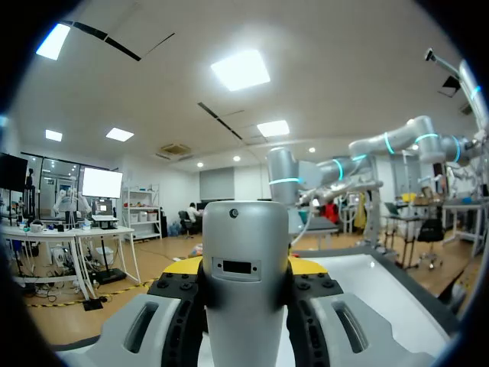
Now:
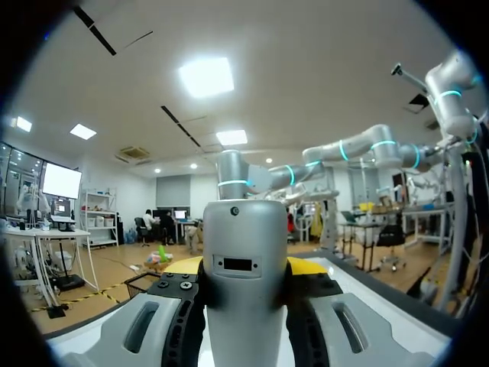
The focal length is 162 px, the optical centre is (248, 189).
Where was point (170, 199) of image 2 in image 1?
[213, 192]
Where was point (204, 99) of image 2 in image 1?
[241, 93]
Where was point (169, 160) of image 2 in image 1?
[211, 154]
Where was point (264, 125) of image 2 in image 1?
[305, 115]
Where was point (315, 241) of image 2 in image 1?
[359, 233]
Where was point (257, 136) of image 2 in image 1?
[299, 126]
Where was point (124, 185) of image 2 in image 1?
[166, 180]
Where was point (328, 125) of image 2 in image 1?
[368, 111]
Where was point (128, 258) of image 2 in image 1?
[172, 250]
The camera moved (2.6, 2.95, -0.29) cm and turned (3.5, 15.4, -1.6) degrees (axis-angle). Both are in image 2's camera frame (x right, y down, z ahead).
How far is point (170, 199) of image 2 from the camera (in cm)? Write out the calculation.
In image 1: (213, 192)
Lens distortion: too large to triangulate
Estimated depth ~ 509.9 cm
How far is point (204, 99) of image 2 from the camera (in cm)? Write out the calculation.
In image 1: (241, 93)
Lens distortion: too large to triangulate
Estimated depth ~ 211.8 cm
